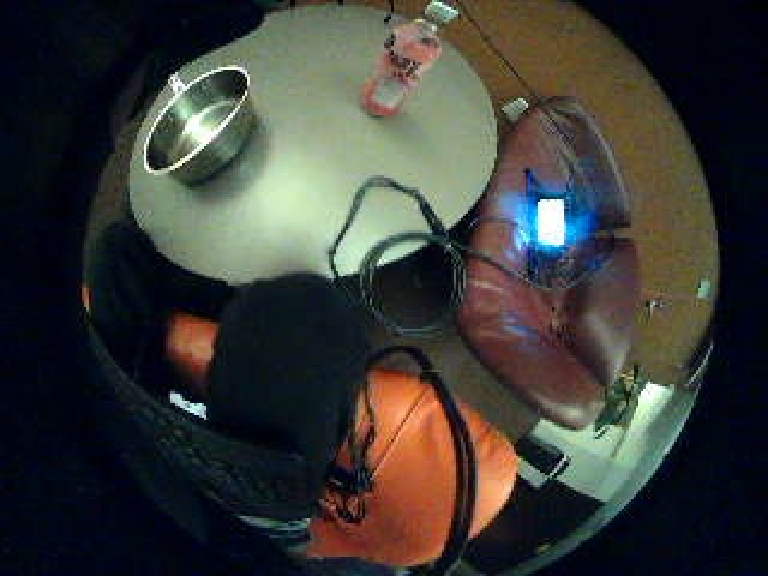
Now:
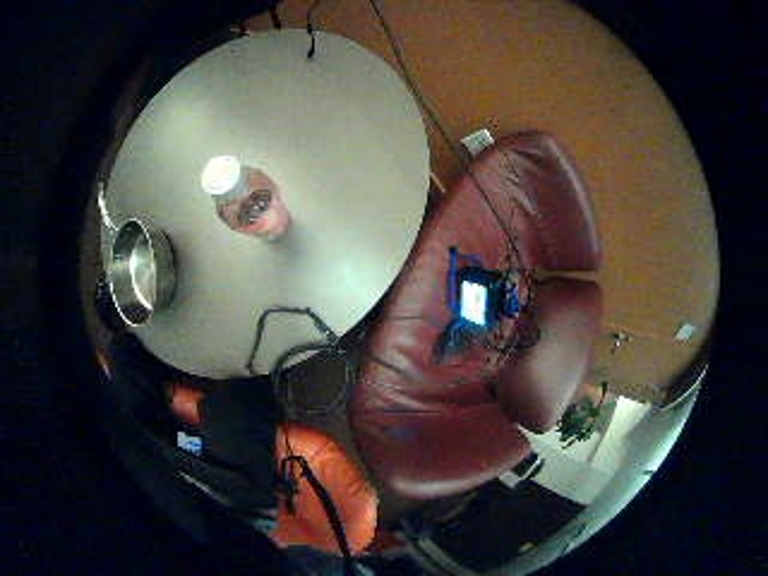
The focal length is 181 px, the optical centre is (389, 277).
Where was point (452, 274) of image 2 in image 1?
[529, 194]
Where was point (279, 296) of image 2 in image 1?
[383, 172]
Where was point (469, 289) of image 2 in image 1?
[545, 207]
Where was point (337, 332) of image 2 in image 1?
[443, 223]
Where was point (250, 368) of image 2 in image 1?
[332, 258]
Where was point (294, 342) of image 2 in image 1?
[393, 228]
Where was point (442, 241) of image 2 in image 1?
[517, 163]
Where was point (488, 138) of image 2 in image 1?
[524, 105]
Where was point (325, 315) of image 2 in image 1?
[430, 202]
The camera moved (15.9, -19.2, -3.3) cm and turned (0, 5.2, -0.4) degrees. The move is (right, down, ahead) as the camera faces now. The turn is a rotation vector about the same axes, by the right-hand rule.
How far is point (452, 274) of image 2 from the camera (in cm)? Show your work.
Match in image 1: (529, 194)
Lens distortion: too large to triangulate
Depth ≈ 39.3 cm
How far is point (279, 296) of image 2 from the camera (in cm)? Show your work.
Match in image 1: (383, 172)
Lens distortion: too large to triangulate
Depth ≈ 28.1 cm
